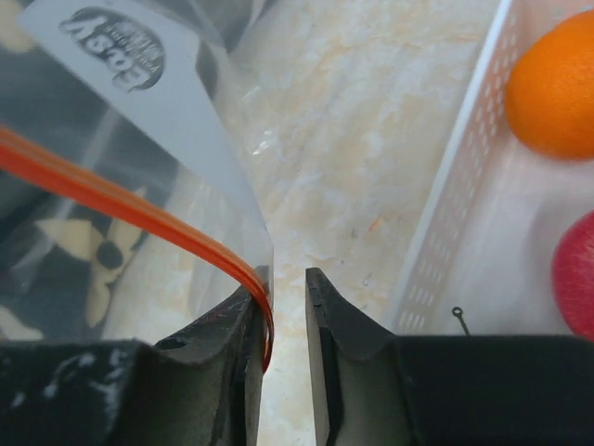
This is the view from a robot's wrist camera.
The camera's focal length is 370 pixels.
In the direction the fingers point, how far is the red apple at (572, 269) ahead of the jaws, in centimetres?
1.1 centimetres
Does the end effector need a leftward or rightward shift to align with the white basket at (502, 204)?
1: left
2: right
2
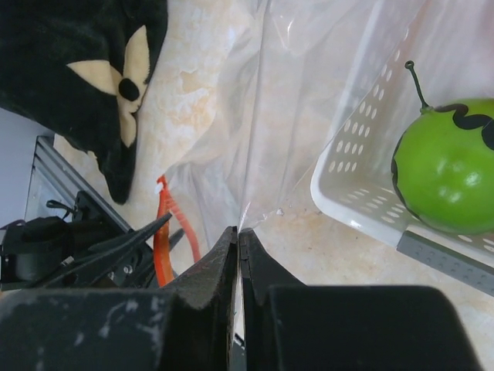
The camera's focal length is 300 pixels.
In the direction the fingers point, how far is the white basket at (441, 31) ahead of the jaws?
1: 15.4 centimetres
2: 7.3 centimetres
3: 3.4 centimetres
1
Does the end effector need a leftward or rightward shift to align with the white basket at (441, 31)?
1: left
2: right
2
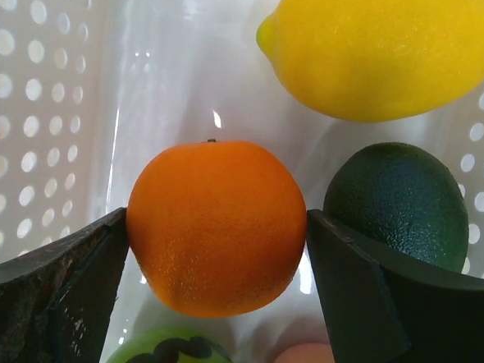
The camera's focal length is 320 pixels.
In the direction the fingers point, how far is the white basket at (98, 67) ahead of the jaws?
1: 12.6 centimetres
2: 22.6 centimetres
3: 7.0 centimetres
3
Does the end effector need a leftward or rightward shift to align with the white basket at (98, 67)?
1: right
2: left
2
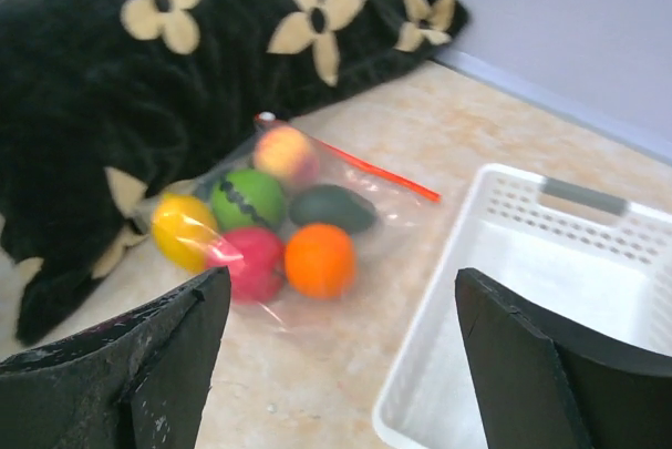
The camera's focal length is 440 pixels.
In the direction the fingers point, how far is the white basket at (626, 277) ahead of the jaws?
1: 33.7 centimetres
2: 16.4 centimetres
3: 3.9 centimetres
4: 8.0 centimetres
2
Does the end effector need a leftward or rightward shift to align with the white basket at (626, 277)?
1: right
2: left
1
